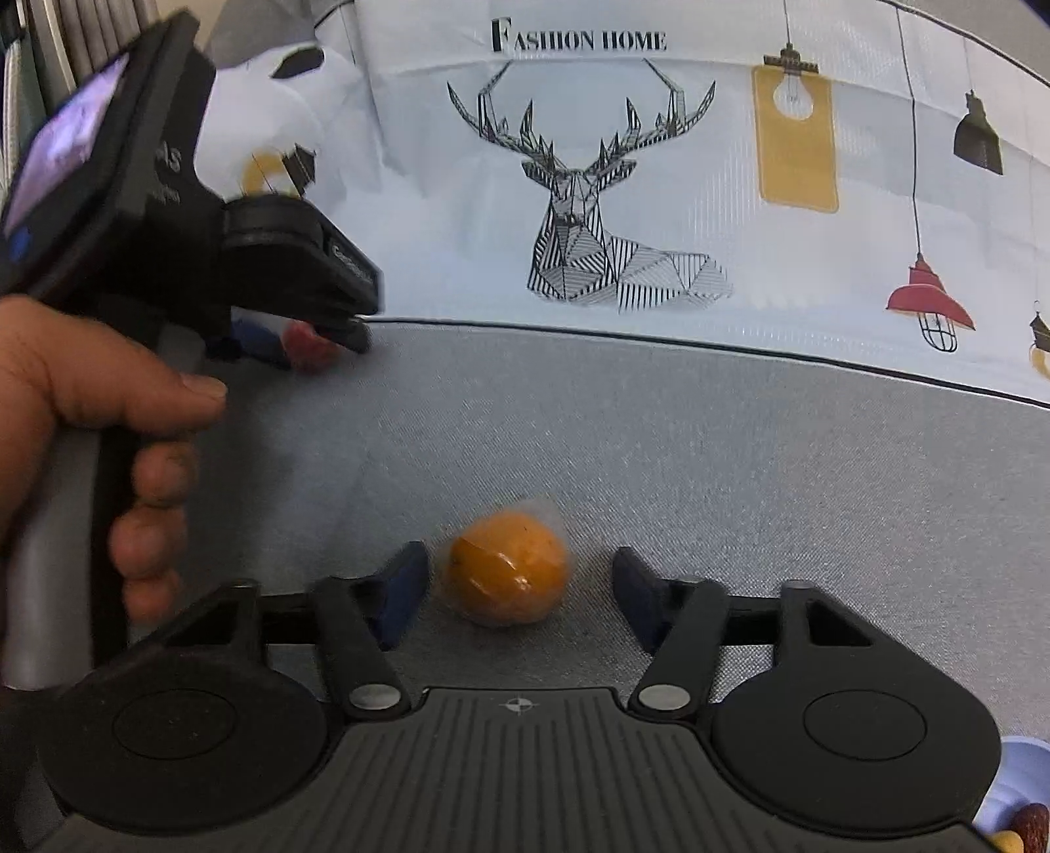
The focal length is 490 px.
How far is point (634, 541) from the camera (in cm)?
18.3
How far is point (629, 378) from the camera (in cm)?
23.7
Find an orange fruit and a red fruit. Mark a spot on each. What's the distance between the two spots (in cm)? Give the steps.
Orange fruit: pixel (506, 567), depth ≈ 14.9 cm
Red fruit: pixel (308, 347), depth ≈ 24.9 cm
Gap in the image plane ≈ 14.5 cm
Depth gap = 24.9 − 14.9 = 10.0 cm
Straight-line distance = √(gap in the image plane² + depth gap²) = √(14.5² + 10.0²) = 17.6 cm
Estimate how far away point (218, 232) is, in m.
0.124
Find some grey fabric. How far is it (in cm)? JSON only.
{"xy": [722, 473], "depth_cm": 19.7}
